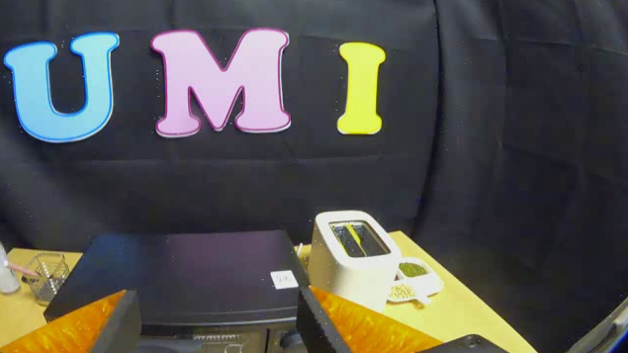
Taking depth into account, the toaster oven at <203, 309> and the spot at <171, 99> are 65.3 cm apart.
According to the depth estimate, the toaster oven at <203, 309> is 30.9 cm from the camera.
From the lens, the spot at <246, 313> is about 31.4 cm away.
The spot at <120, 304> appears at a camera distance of 11.3 cm.
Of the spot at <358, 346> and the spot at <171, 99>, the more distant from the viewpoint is the spot at <171, 99>.
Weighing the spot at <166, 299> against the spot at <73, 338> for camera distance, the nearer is the spot at <73, 338>.
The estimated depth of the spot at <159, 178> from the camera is 79.8 cm.
